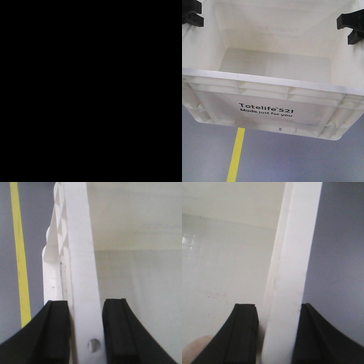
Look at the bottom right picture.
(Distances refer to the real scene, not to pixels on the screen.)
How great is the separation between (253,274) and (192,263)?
103 millimetres

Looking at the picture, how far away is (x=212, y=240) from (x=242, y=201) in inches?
3.84

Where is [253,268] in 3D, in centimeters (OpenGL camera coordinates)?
(-3.4, 0.8, -32.4)

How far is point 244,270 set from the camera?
12.62 inches

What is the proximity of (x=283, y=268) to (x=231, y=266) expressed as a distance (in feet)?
0.78

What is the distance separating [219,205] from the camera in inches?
10.69

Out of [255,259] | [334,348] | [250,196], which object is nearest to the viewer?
[334,348]

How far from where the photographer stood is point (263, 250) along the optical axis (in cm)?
32.8

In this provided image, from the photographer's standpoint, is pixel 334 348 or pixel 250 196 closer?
pixel 334 348

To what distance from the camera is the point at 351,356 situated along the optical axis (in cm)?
6.6

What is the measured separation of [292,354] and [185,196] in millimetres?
280

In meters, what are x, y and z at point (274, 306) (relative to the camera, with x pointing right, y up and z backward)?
(0.001, -0.016, -0.090)

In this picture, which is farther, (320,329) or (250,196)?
(250,196)

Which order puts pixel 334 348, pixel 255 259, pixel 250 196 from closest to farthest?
pixel 334 348 → pixel 250 196 → pixel 255 259

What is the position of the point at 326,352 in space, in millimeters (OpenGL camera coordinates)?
(20, -29, -71)

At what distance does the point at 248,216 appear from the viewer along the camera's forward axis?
27.8 centimetres

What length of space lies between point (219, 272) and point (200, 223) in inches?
3.53

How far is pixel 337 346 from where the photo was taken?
7.3cm

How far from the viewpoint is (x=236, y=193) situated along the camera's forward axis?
0.770ft

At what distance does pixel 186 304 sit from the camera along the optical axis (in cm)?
31.4

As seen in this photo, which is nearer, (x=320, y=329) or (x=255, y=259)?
(x=320, y=329)

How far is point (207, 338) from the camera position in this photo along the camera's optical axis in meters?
0.32

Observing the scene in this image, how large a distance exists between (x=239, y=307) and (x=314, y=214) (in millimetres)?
67
